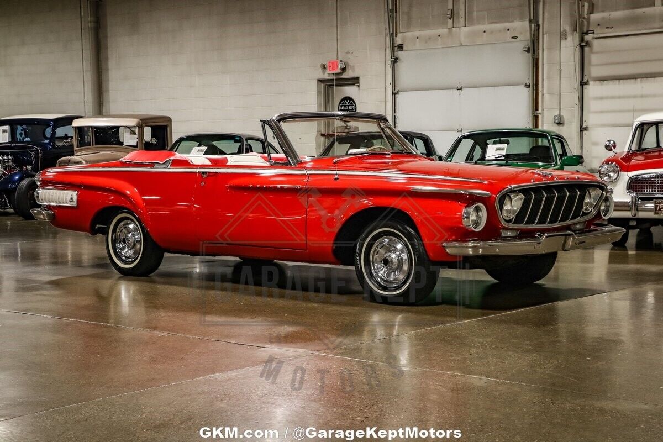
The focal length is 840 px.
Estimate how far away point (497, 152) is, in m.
10.820
